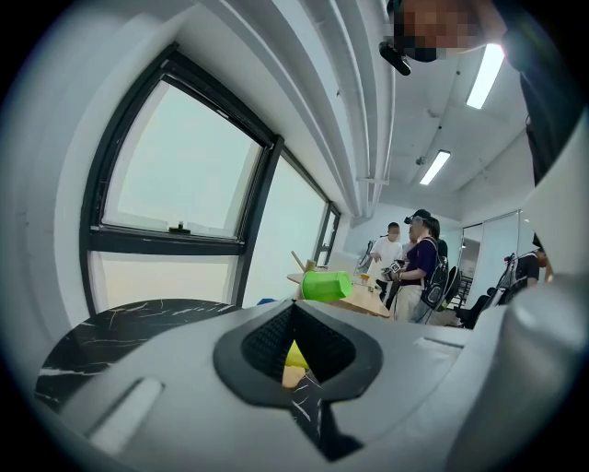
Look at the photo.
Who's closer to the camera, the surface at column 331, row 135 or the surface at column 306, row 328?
surface at column 306, row 328

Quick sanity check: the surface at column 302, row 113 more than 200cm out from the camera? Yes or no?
no

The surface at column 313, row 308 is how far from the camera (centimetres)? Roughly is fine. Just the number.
9

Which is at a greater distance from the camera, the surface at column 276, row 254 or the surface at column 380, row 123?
surface at column 276, row 254

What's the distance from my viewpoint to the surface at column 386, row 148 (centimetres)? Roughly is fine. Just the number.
100

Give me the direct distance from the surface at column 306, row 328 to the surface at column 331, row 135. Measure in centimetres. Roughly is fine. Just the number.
147

